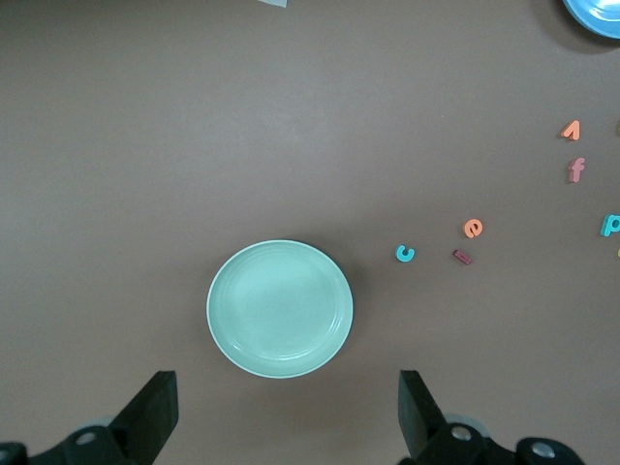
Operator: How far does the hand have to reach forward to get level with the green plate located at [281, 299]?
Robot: 14.1 in along the approach axis.
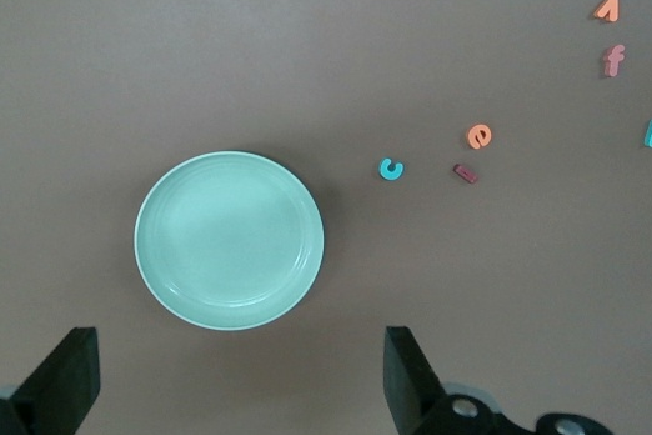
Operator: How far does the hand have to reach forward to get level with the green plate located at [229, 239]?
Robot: 14.1 in along the approach axis.
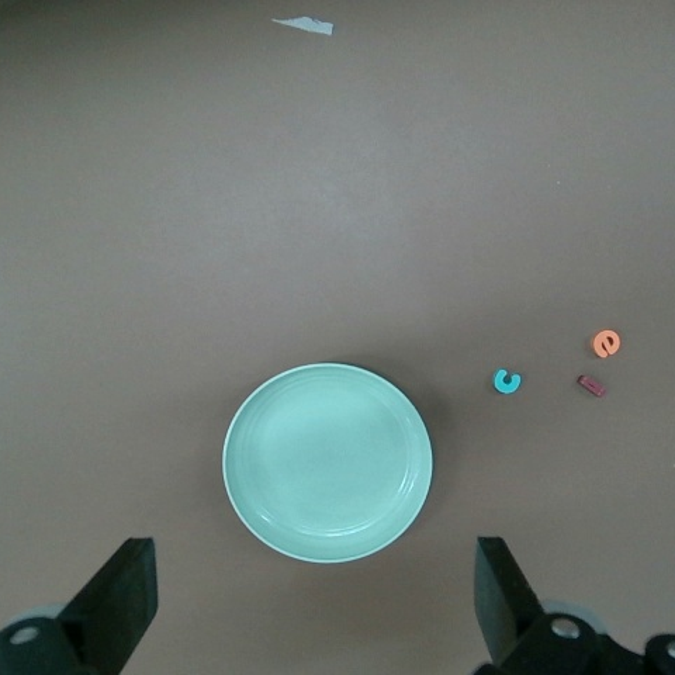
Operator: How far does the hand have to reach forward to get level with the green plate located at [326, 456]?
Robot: 14.3 in along the approach axis.
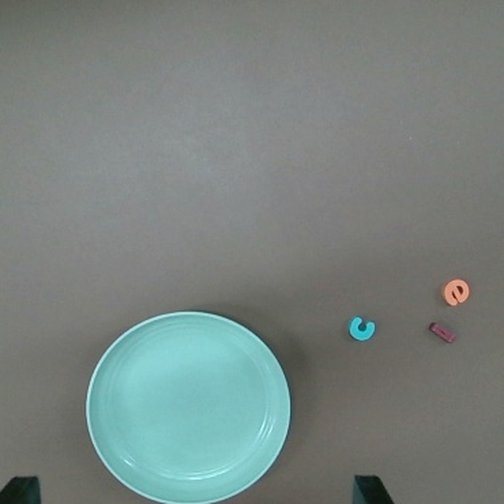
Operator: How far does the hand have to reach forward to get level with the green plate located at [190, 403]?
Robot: 14.2 in along the approach axis.
